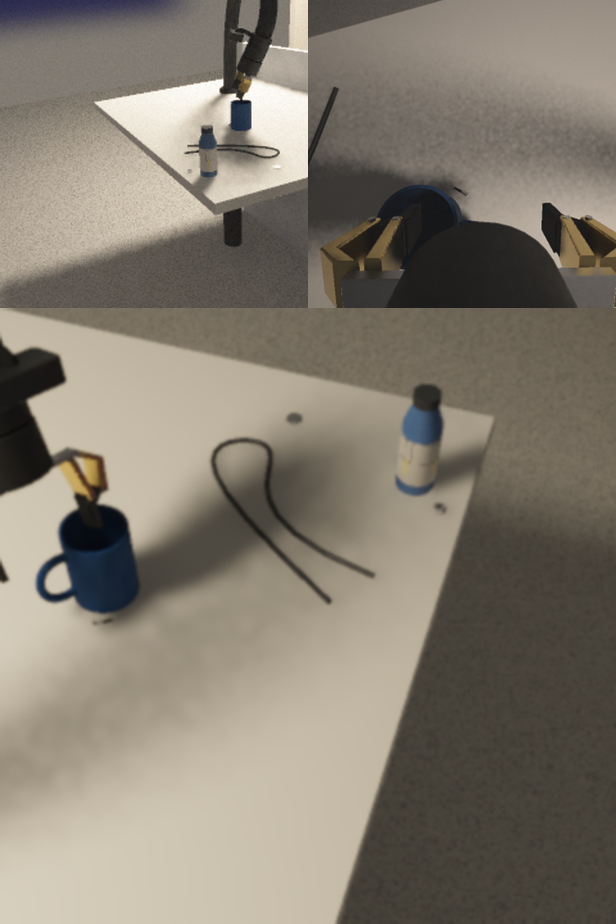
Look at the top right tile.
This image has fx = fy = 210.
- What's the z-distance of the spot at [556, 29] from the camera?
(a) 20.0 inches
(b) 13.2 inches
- (b) 13.2 inches
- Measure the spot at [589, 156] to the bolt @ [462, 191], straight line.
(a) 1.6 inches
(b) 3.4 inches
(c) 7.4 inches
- (c) 7.4 inches
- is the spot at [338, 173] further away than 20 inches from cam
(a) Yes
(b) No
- (b) No
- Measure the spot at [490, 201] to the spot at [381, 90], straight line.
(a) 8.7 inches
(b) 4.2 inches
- (a) 8.7 inches
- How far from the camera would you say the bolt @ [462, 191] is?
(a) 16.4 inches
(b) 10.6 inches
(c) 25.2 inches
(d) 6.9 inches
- (b) 10.6 inches
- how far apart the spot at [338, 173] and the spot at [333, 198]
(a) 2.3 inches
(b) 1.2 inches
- (b) 1.2 inches
